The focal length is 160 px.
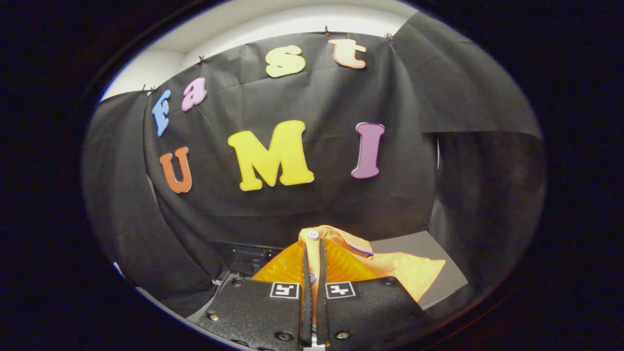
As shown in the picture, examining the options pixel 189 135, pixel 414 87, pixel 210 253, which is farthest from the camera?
pixel 210 253

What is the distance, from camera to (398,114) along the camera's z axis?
2.034 ft

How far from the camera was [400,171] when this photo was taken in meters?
0.675

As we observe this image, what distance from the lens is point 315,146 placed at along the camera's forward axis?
0.663 metres

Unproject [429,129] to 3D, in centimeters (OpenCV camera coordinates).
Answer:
(50.5, -24.2, 53.3)

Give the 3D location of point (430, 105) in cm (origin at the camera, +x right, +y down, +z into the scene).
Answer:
(49.6, -36.1, 47.2)

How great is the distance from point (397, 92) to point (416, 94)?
0.103m

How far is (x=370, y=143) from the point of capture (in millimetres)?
660

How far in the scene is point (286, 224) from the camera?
748 millimetres

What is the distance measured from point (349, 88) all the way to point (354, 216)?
70.3cm

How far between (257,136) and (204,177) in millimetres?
393

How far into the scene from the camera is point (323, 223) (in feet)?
2.467

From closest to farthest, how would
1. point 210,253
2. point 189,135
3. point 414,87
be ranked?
1. point 414,87
2. point 189,135
3. point 210,253

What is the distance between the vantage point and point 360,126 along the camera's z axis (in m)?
0.641

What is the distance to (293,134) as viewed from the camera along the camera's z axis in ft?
2.105

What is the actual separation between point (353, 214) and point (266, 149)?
54.1cm

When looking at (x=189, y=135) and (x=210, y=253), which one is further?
(x=210, y=253)

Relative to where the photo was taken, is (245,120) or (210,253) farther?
(210,253)

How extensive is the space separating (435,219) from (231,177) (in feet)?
3.578

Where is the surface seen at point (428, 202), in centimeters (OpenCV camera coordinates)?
(59.4, 15.4, 66.5)

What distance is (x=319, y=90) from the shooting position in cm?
59.7

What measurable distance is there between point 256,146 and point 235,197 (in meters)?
0.311
